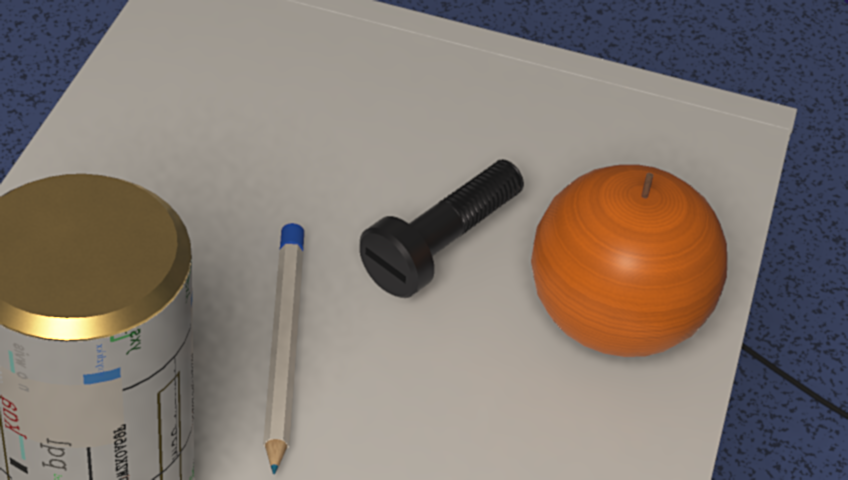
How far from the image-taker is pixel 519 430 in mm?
629

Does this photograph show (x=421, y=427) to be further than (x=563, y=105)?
No

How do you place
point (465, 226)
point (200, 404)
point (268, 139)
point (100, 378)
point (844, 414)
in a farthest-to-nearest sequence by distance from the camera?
point (844, 414)
point (268, 139)
point (465, 226)
point (200, 404)
point (100, 378)

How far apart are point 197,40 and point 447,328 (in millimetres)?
191

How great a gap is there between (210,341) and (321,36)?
0.182 m

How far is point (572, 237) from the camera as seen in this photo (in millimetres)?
622

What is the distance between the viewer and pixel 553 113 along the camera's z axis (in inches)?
29.57

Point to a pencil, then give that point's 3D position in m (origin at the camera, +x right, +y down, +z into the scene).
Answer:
(284, 345), at (-0.050, 0.038, 0.637)

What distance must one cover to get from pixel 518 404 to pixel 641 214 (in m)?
0.082

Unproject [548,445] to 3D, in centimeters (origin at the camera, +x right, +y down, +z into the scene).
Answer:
(4.4, 7.3, 62.6)

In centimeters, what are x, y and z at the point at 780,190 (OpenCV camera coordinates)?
(24.2, -3.4, 120.1)

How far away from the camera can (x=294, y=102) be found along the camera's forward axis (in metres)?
0.742

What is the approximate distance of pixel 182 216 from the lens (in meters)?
0.689

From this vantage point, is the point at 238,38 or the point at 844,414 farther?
the point at 844,414

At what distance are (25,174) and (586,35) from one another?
0.675 meters

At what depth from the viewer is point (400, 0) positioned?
4.300ft

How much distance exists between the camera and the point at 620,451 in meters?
0.627

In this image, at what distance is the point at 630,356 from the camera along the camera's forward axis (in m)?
0.641
